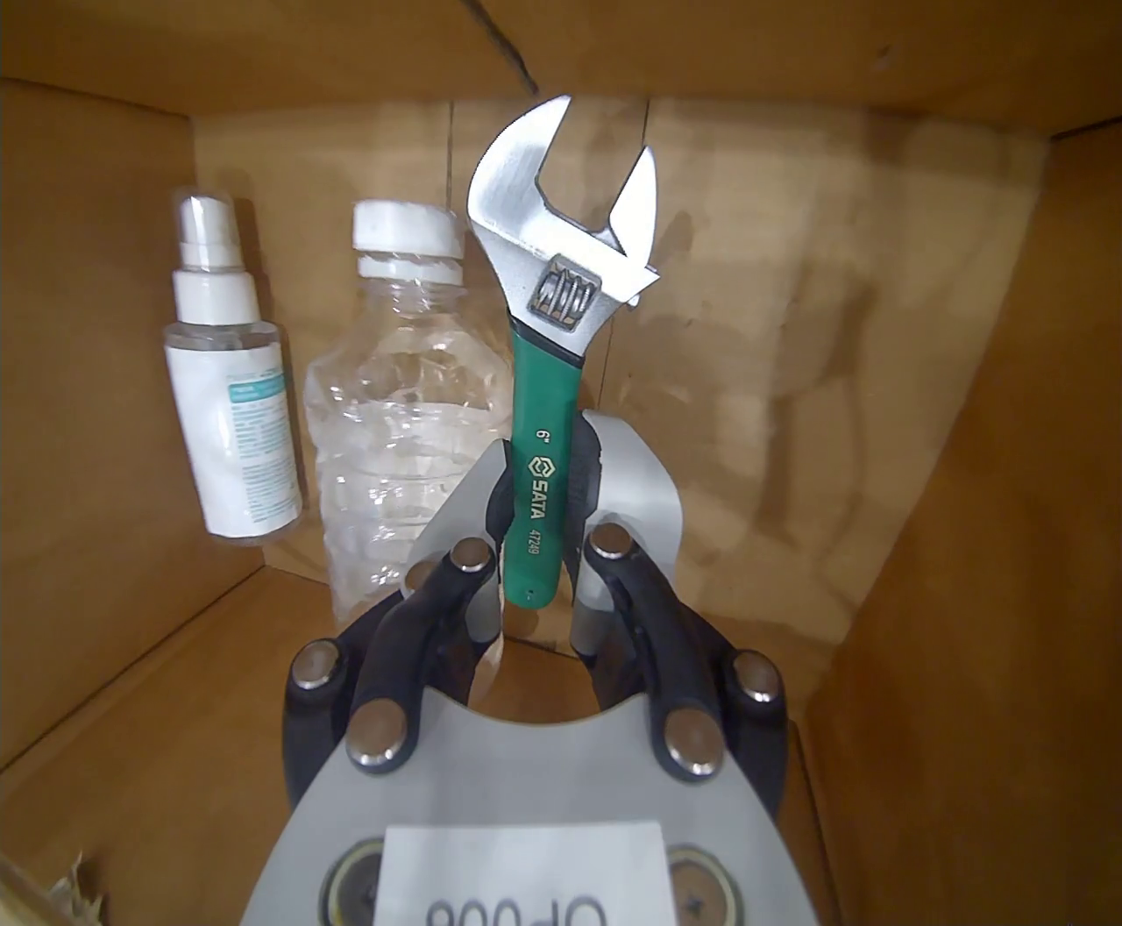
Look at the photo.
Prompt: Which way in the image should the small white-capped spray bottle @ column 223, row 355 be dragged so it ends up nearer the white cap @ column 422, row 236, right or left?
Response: right

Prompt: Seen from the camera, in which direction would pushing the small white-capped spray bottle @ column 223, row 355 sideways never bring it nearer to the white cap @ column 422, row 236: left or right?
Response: left

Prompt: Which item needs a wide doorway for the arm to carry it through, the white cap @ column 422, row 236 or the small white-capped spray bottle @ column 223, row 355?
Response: the small white-capped spray bottle

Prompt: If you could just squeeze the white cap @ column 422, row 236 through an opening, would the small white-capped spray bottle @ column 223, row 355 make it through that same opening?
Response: no

